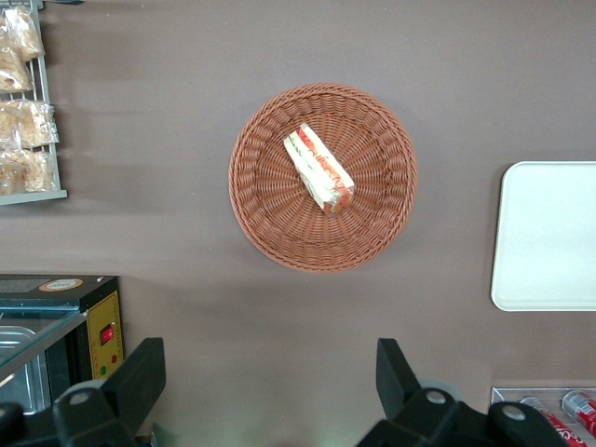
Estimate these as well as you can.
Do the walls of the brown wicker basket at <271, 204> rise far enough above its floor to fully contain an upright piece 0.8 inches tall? yes
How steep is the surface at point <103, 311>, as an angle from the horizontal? 88 degrees
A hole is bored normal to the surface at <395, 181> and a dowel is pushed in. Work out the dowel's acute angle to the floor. 29 degrees
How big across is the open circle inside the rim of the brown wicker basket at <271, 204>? 10.8 inches
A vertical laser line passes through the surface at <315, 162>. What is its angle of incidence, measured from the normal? 40 degrees
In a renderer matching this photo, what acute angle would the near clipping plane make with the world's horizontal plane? 9 degrees
